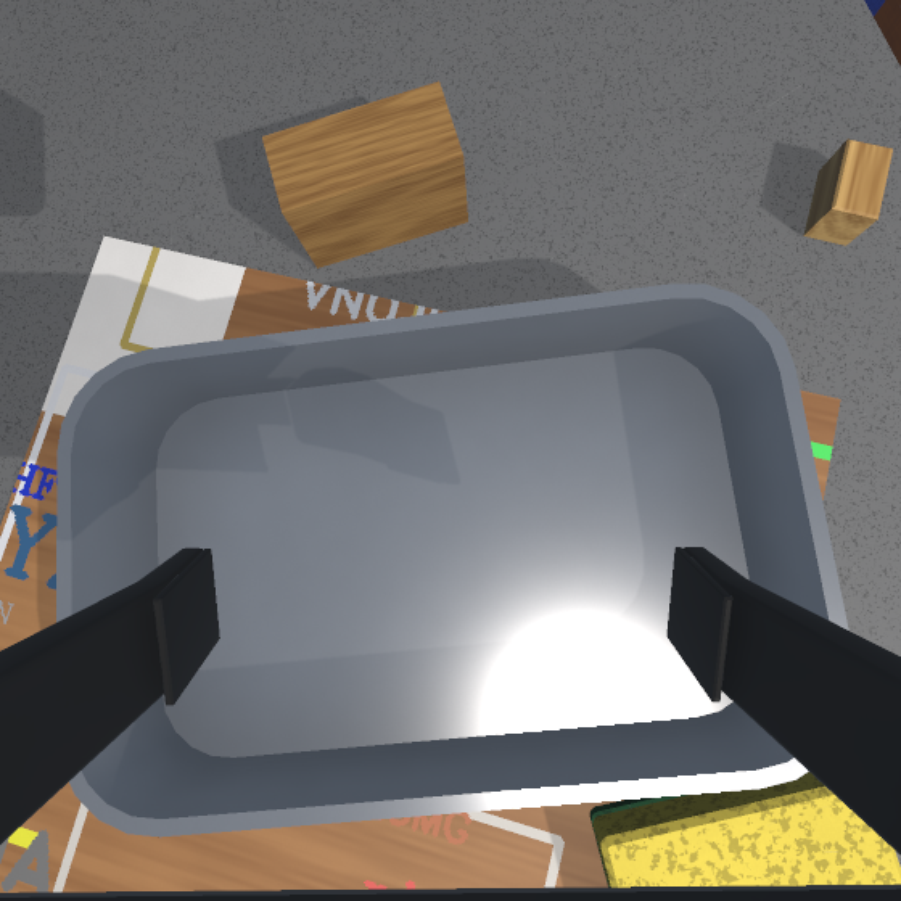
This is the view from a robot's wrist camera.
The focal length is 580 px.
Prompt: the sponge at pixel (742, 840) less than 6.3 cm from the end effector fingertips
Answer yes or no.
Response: No

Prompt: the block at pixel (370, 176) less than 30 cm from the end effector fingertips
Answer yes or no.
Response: Yes

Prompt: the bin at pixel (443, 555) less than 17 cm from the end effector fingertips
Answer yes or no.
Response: Yes

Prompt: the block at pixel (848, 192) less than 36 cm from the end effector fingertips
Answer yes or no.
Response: Yes

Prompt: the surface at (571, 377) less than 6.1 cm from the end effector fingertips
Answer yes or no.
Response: No

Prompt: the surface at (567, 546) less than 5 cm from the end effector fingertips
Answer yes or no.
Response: No

